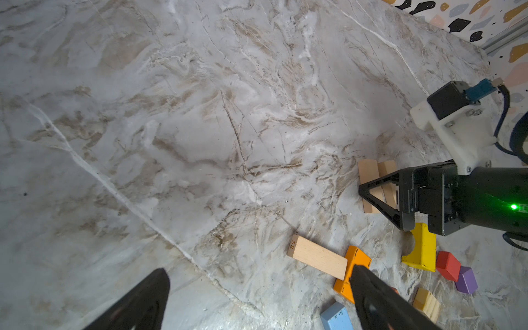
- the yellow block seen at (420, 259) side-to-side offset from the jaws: 8.9 inches right
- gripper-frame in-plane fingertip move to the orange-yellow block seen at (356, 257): 5.0 inches right; 4.4 inches down
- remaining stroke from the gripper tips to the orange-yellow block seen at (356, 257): 4.3 inches
